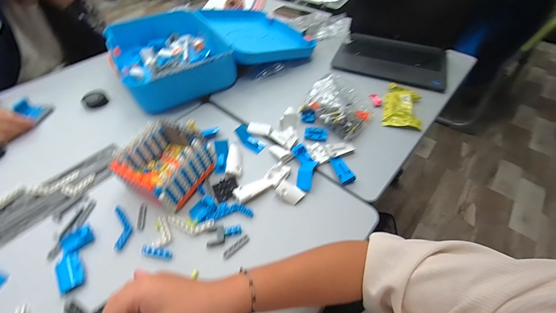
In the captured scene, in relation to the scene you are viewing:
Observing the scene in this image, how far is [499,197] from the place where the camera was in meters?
1.127

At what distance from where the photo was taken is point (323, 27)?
2.703ft

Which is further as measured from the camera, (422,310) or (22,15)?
(22,15)

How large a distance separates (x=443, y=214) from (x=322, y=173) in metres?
0.898

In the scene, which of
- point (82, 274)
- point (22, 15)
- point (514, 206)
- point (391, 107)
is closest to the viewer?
point (82, 274)

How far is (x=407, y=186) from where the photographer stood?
1173 mm

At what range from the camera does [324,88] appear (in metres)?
0.575

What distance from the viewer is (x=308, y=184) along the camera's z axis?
0.459 m

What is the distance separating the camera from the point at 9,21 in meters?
0.704

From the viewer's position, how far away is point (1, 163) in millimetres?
528

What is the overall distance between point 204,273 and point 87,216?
241mm

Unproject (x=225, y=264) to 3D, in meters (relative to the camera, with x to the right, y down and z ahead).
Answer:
(-0.083, 0.171, 0.388)

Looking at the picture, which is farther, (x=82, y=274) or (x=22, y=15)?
(x=22, y=15)

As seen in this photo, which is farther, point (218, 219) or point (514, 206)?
point (514, 206)

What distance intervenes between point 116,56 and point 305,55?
541 mm

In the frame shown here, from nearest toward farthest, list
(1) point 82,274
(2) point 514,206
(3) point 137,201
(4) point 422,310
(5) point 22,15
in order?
(4) point 422,310 → (1) point 82,274 → (3) point 137,201 → (5) point 22,15 → (2) point 514,206

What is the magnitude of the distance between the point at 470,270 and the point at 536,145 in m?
1.611

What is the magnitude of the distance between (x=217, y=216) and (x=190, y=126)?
16.7cm

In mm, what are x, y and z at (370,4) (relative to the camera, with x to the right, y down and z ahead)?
(479, -791, 1274)

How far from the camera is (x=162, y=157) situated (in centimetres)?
50.7

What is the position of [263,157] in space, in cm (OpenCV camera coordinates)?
(-3.0, 0.1, 52.1)

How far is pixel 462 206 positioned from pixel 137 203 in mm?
1259

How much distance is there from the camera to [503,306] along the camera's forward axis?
0.632ft
